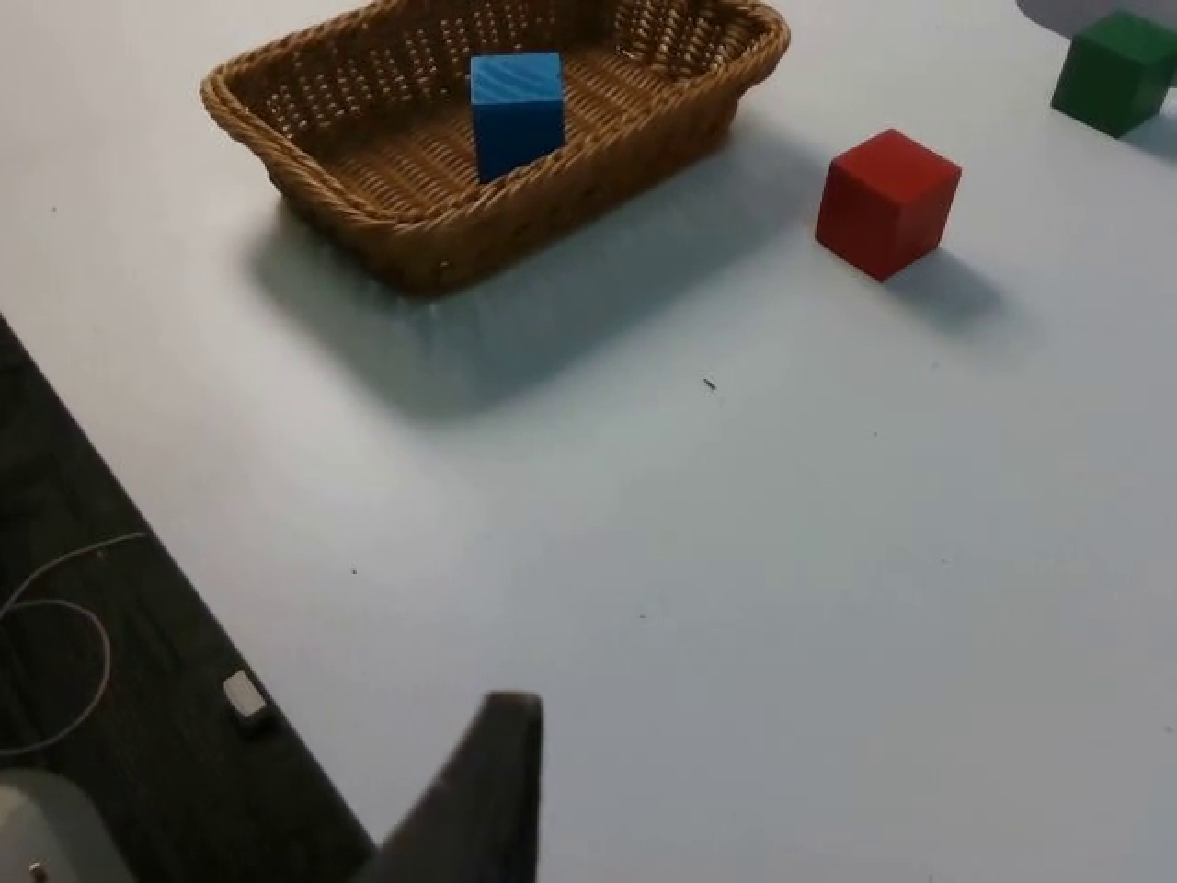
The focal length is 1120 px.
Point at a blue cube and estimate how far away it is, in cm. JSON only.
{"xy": [517, 111], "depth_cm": 60.3}
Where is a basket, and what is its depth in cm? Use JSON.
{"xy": [398, 249], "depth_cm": 53.8}
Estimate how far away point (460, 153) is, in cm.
66.6
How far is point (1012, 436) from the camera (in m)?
0.527
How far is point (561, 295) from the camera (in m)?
0.594
